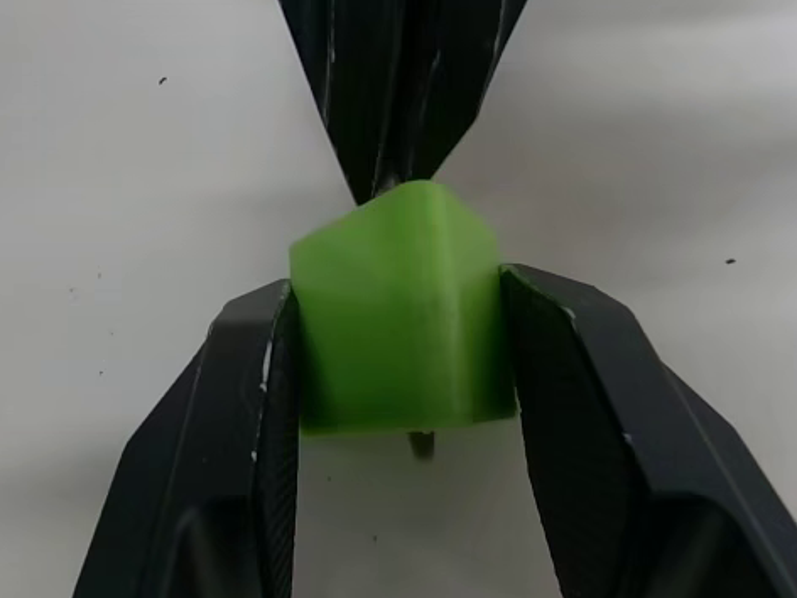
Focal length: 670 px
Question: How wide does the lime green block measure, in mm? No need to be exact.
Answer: I'd say 27 mm.

